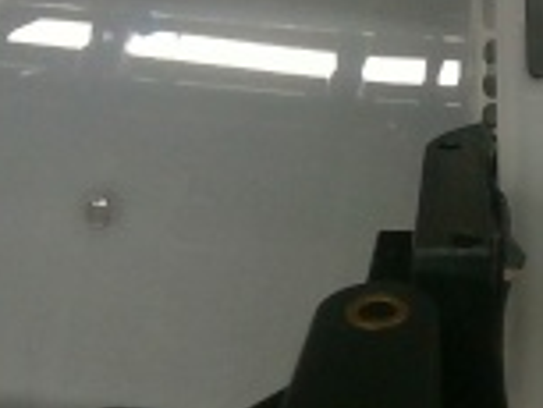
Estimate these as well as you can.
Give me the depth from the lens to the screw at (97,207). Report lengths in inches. ~7.5 inches
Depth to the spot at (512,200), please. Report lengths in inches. ~3.2 inches
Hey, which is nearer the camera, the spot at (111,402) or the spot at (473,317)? The spot at (473,317)
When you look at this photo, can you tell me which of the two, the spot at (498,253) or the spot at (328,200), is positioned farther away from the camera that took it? The spot at (328,200)
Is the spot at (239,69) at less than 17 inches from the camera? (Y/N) Y
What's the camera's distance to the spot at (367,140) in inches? ~7.0 inches
